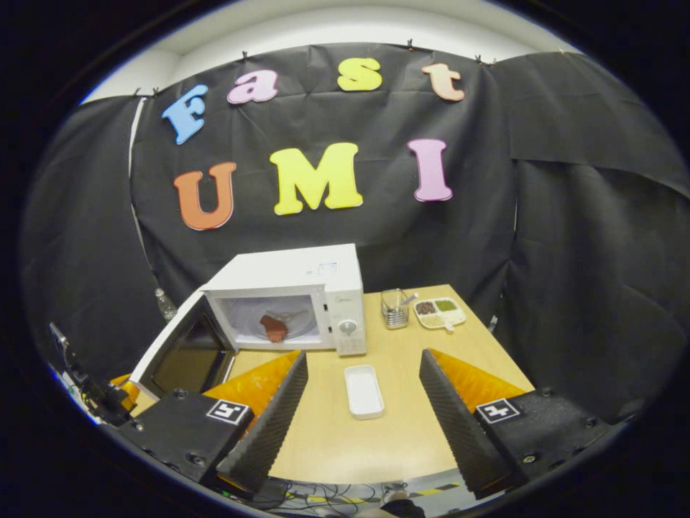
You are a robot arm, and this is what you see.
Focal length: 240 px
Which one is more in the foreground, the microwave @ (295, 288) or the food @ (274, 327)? microwave
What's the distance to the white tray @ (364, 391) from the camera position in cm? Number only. 45.6
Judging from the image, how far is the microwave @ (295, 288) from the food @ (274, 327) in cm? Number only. 24.5
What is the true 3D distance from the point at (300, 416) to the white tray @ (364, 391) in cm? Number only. 17.0
